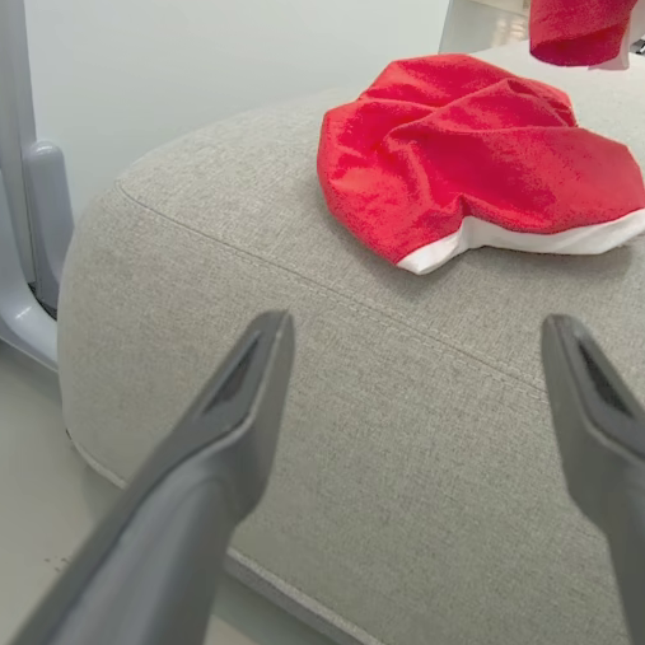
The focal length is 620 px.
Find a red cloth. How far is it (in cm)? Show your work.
Location: (463, 164)
Opposite edges: (320, 177), (614, 142)
Span in the image = √((614 − 320)² + (177 − 142)²) = 296 px
Real span ≈ 17.2 cm
Distance = focal length × real span / span in the image = 620 × 17.2 / 296 = 36.0 cm
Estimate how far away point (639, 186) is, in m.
0.36
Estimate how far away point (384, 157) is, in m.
0.38
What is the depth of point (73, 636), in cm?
6.0
